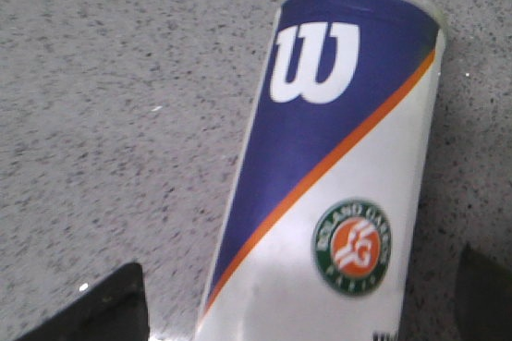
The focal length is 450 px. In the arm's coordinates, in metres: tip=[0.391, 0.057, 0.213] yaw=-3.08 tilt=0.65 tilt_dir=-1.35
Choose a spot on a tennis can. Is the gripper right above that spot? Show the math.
Tennis can: at (300, 308)
Going straight down, the gripper lands at: (314, 291)
Error right in the image ≈ -0.004 m
Error up in the image ≈ -0.005 m
Image right, in the arm's axes = (cos(yaw), sin(yaw)) = (cos(-3.08), sin(-3.08)) = (-0.998, -0.062)
Image up, in the arm's axes = (-sin(yaw), cos(yaw)) = (0.062, -0.998)
Move = error right × image right + error up × image up = -0.004 × (-0.998, -0.062) + (-0.005) × (0.062, -0.998) = (0.004, 0.005) m
New position = tip + move = (0.391, 0.057) + (0.004, 0.005) = (0.395, 0.062) m
Distance to move = √(0.004² + 0.005²) = 0.006 m
Lined up (within 0.02 m)? 0.006 < 0.02, so yes
